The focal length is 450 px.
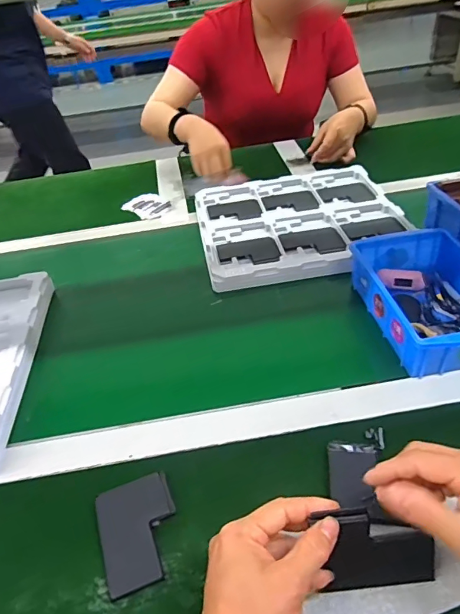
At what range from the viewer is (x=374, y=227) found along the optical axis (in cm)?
72.2

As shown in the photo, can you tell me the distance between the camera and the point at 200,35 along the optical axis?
97.7 cm

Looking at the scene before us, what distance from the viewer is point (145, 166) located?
993 millimetres

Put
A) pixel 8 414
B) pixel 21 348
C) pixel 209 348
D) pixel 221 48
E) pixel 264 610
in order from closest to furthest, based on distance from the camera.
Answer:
pixel 264 610, pixel 8 414, pixel 21 348, pixel 209 348, pixel 221 48

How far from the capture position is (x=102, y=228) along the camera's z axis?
799 mm

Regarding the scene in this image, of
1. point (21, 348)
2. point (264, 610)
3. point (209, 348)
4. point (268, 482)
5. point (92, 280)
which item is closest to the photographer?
point (264, 610)

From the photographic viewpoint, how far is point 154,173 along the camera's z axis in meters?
0.97

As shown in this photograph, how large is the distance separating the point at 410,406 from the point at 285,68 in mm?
886

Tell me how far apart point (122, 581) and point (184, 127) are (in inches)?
30.32

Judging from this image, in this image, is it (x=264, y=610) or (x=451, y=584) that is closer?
(x=264, y=610)

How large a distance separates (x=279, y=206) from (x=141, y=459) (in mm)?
494

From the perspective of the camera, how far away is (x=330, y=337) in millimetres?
634

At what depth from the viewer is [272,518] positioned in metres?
0.32

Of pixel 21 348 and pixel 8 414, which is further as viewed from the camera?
pixel 21 348

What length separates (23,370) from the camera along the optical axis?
53.3 cm

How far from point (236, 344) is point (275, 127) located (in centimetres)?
71.8

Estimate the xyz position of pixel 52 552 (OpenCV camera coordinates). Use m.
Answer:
(-0.149, 0.207, 0.386)

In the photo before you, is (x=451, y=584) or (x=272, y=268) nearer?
(x=451, y=584)

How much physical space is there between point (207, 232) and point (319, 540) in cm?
50.7

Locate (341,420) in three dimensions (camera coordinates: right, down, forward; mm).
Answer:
(112, 114, 467)

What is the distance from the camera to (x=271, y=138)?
3.785 ft

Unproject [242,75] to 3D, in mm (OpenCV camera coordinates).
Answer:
(30, -546, 1052)

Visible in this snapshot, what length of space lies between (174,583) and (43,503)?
146mm
